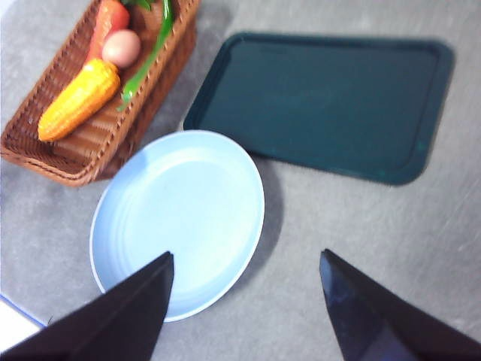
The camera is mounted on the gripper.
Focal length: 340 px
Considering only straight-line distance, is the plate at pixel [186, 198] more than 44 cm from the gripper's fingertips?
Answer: No
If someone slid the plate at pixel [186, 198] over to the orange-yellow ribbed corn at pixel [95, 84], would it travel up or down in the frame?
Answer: up
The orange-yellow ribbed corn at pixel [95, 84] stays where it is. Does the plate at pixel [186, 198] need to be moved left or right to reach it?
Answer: left
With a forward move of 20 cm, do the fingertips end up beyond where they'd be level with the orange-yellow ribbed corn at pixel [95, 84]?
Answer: No
